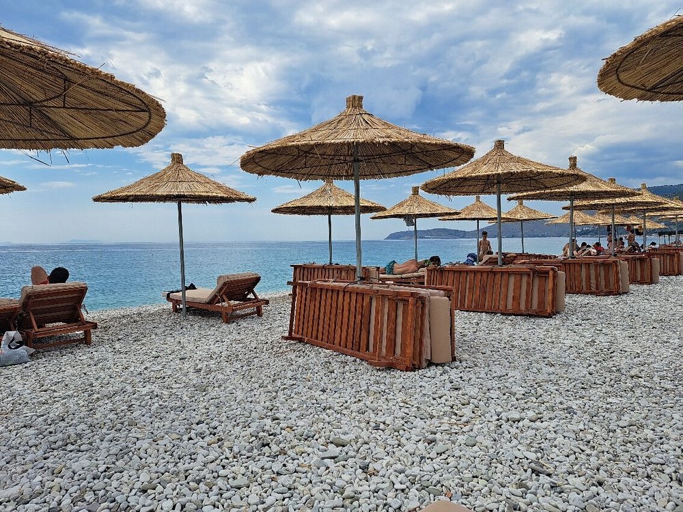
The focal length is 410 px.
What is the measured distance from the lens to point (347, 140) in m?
4.49

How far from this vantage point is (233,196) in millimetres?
7898

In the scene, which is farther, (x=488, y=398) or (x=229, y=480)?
(x=488, y=398)

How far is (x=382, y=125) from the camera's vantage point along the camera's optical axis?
16.5ft

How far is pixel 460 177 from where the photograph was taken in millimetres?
7676

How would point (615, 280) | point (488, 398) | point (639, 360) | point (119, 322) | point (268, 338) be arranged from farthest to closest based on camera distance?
1. point (615, 280)
2. point (119, 322)
3. point (268, 338)
4. point (639, 360)
5. point (488, 398)

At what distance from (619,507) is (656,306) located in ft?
25.5

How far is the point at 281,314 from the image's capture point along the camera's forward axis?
832 centimetres

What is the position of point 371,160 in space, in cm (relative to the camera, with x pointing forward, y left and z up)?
(611, -45, 142)

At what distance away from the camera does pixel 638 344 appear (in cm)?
546

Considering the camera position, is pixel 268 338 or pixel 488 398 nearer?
pixel 488 398

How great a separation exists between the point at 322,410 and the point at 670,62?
3718mm

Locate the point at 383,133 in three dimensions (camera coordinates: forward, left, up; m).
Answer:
(4.70, -0.48, 1.39)

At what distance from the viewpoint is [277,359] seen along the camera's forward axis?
5.10 meters

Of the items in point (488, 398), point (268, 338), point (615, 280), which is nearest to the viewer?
point (488, 398)

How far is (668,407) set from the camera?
11.4 ft

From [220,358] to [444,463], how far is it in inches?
133

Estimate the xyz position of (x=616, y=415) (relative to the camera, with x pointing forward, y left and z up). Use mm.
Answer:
(3322, -2205, -1279)

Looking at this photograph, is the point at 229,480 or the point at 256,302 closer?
the point at 229,480

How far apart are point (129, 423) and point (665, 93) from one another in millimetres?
5059

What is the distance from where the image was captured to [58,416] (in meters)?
3.54

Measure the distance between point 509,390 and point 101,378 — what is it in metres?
4.27

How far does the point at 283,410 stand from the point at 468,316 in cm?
496
